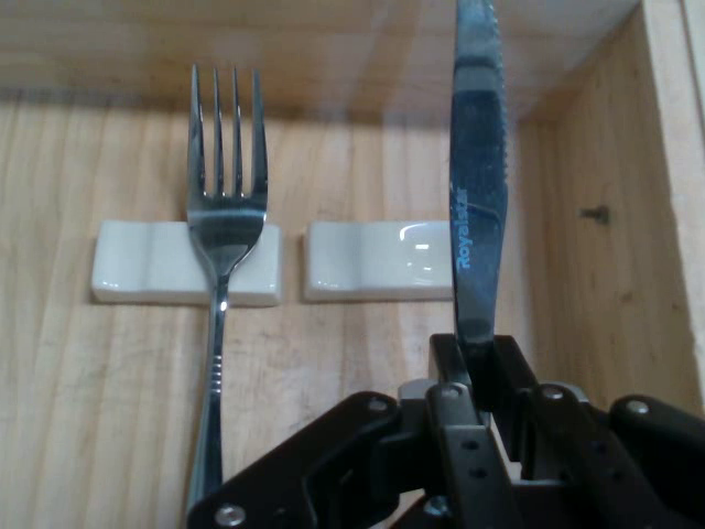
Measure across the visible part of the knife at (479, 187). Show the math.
True size: about 1.5 cm
Endpoints: (451, 187), (507, 187)
Size in pixels = 507 - 451 = 56 px
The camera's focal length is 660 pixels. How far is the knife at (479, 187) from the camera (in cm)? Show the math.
Depth = focal length * true size / size in pixels = 660 * 1.5 / 56 = 17.7 cm
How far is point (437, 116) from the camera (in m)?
0.329
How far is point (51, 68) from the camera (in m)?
0.299
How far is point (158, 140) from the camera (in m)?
0.312
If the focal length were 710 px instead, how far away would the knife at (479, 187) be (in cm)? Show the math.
Depth = focal length * true size / size in pixels = 710 * 1.5 / 56 = 19.0 cm
